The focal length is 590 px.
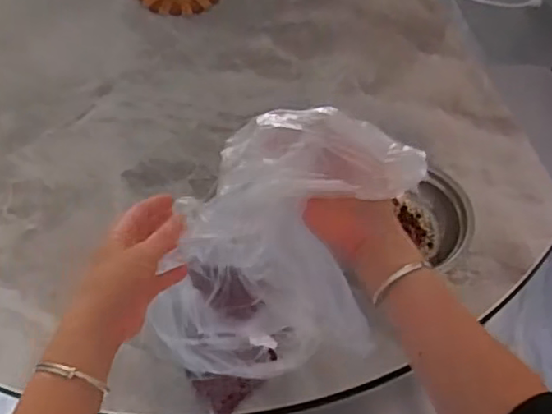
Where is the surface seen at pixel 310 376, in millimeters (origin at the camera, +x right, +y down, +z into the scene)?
(43, 212, 726)

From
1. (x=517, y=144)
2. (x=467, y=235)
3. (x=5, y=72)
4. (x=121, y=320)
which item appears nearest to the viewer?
(x=121, y=320)

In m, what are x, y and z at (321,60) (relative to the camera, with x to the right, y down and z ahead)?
(0.077, -0.243, 1.008)

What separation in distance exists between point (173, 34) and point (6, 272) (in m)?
0.488

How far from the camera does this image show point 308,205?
0.513 metres

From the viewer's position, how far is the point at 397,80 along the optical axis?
961mm

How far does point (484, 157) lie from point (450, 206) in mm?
138

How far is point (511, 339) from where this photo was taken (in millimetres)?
1494

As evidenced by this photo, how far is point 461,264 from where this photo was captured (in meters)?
0.792

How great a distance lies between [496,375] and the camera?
1.298ft

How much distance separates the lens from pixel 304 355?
0.602m

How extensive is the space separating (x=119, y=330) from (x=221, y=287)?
0.395 ft

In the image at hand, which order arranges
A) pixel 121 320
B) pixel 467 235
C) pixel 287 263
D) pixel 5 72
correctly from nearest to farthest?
pixel 121 320 → pixel 287 263 → pixel 467 235 → pixel 5 72

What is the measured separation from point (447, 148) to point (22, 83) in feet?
2.250

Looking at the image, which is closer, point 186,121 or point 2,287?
point 2,287

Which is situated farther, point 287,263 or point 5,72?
point 5,72

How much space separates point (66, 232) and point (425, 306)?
58.1 centimetres

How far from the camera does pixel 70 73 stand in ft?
3.274

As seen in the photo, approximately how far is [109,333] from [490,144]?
0.665m

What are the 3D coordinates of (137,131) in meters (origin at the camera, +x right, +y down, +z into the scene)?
(-0.215, -0.115, 0.932)

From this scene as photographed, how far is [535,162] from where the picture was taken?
885mm

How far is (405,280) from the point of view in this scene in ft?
1.485

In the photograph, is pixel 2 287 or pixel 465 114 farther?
pixel 465 114
